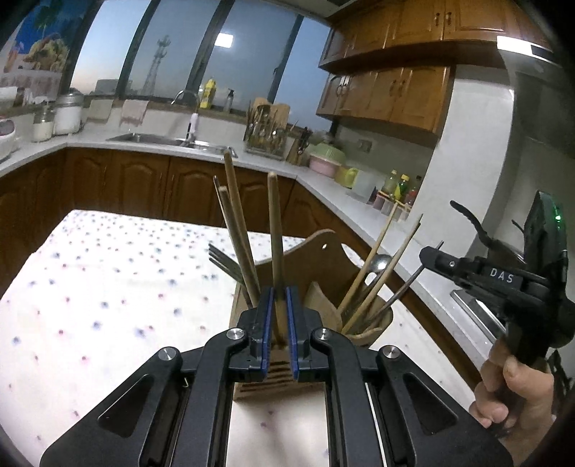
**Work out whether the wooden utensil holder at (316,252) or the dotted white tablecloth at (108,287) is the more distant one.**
dotted white tablecloth

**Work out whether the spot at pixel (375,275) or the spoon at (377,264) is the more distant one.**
spot at pixel (375,275)

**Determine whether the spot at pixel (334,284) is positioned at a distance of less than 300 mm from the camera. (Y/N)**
Y

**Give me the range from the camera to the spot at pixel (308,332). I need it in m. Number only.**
0.082

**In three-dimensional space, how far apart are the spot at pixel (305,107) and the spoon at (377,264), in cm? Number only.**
187.1

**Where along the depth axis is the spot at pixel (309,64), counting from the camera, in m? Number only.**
1.502

